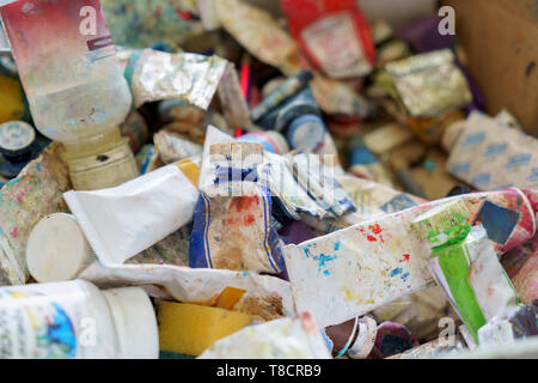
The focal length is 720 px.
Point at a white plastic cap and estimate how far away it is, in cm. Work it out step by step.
Pixel: (134, 323)
Opposite edges: (122, 289), (145, 358)
Size in the image = sqrt((145 - 122)**2 + (358 - 289)**2) = 73 px
True size ~ 4.0 cm
Depth = focal length * true size / size in the image = 720 * 4.0 / 73 = 39.5 cm
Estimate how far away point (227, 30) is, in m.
0.641
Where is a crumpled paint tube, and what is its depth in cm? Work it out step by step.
Pixel: (201, 286)
Opposite edges: (86, 269), (292, 301)
Size in the image = sqrt((292 - 86)**2 + (301 - 269)**2) = 208 px
True size ~ 12.4 cm
Depth = focal length * true size / size in the image = 720 * 12.4 / 208 = 42.9 cm
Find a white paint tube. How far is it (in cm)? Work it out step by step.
Pixel: (134, 213)
Opposite edges: (84, 231), (196, 189)
Size in the image = sqrt((196 - 84)**2 + (231 - 189)**2) = 120 px
True size ~ 7.5 cm
Depth = focal length * true size / size in the image = 720 * 7.5 / 120 = 45.0 cm
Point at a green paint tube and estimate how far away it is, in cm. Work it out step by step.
Pixel: (465, 265)
Opposite edges: (436, 207), (491, 317)
Size in the image = sqrt((491 - 436)**2 + (317 - 207)**2) = 123 px
True size ~ 7.5 cm
Depth = focal length * true size / size in the image = 720 * 7.5 / 123 = 43.9 cm
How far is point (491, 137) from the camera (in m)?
0.586
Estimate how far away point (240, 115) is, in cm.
57.3
